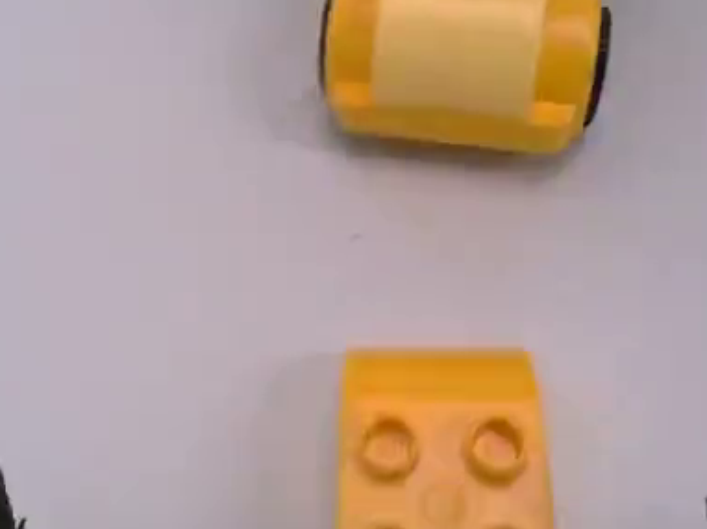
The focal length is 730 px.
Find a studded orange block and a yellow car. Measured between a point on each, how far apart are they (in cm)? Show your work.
Studded orange block: at (443, 500), depth ≈ 10.1 cm
Yellow car: at (467, 19), depth ≈ 13.8 cm
Offset in the image plane ≈ 7.9 cm
Depth offset = 13.8 − 10.1 = 3.7 cm
Straight-line distance = √(offset in the image plane² + depth offset²) = √(7.9² + 3.7²) = 8.7 cm
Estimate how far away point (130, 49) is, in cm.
19.3
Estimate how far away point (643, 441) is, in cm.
12.9
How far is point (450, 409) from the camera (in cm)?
10.8
